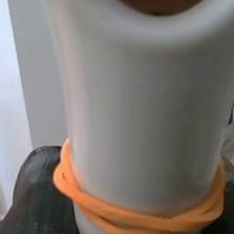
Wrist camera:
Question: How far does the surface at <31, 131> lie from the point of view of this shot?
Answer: About 1.010 m from the camera.

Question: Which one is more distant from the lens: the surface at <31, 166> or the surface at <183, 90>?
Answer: I'd go with the surface at <31, 166>.

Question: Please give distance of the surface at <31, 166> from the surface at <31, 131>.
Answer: ~0.941 m

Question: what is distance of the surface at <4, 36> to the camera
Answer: 0.946 m or so.

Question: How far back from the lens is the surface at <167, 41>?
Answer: Approximately 0.060 m.

